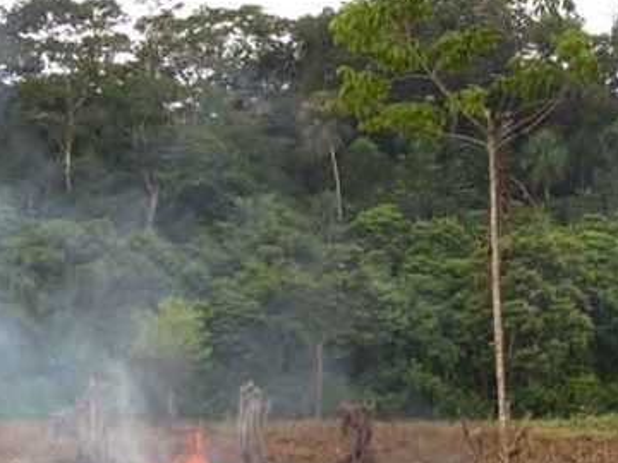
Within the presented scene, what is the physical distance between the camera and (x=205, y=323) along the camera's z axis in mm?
36348

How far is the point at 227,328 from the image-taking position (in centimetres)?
3670

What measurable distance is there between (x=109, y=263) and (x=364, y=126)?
24263mm

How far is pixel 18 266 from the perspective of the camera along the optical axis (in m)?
35.3

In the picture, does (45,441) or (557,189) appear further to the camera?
(557,189)

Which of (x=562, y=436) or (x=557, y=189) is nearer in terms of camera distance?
(x=562, y=436)

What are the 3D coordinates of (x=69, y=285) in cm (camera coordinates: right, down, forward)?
(-638, 144, 3548)

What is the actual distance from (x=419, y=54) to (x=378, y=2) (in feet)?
2.04

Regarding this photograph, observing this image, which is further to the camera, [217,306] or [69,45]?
[69,45]

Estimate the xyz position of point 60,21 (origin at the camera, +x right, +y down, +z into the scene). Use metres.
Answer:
(-8.20, -6.94, 44.37)

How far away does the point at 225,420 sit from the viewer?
3171 cm

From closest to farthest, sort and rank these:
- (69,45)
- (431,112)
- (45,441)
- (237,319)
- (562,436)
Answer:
(431,112) < (45,441) < (562,436) < (237,319) < (69,45)

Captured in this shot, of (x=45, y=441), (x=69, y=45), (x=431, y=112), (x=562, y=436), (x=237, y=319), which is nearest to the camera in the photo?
(x=431, y=112)

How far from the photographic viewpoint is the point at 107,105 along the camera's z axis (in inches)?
1711

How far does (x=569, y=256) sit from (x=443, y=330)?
4.68 metres

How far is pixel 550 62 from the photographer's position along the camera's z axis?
41.6 feet

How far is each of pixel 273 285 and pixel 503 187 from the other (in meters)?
22.0

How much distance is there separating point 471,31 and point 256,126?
34195 millimetres

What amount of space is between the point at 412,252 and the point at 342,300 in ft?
16.5

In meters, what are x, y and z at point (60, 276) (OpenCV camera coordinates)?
(-6.62, 1.21, 35.58)

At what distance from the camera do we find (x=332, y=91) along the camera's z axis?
42713mm

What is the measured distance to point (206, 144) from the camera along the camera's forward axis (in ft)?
144

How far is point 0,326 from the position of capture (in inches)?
1434
